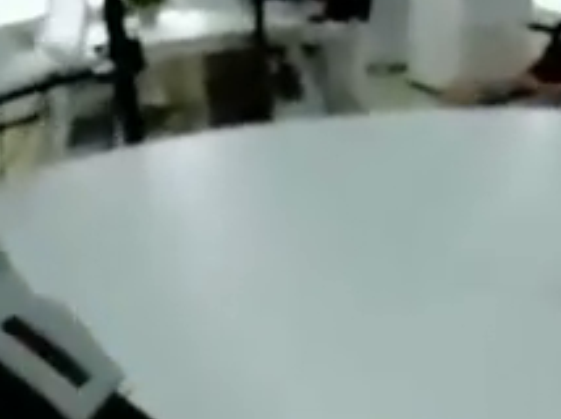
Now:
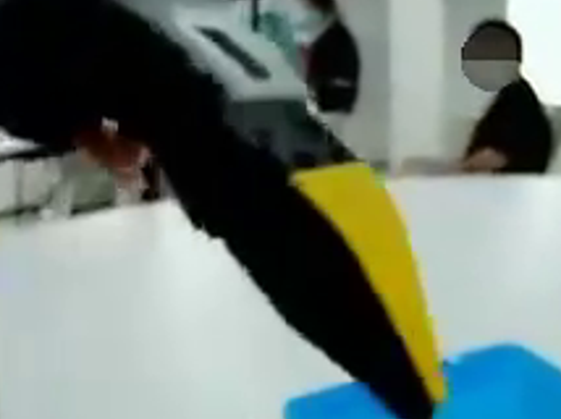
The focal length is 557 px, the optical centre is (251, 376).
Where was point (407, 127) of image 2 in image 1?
[424, 42]
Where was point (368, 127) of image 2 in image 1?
[384, 36]
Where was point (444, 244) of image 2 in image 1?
[432, 210]
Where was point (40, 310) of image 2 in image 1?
out of view
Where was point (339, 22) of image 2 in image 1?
out of view
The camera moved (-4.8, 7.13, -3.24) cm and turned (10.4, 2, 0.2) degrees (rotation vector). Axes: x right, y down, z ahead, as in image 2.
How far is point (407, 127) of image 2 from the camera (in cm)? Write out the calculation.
In image 1: (424, 42)
Lens distortion: too large to triangulate
Depth by eye ~ 376.4 cm
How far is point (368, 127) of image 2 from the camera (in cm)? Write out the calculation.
In image 1: (384, 36)
Lens distortion: too large to triangulate
Depth by eye ~ 416.6 cm
